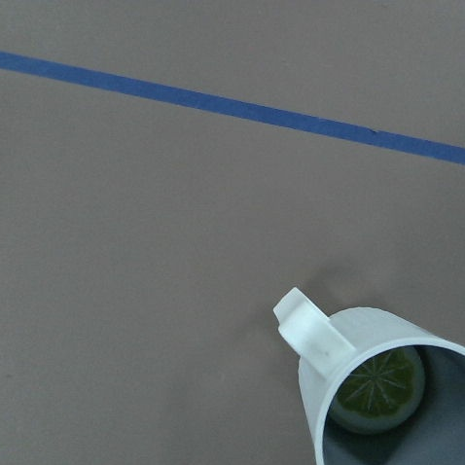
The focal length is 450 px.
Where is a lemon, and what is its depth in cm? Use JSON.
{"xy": [379, 394], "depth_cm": 26.0}
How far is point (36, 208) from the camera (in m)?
0.27
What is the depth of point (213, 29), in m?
0.27
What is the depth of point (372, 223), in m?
0.27
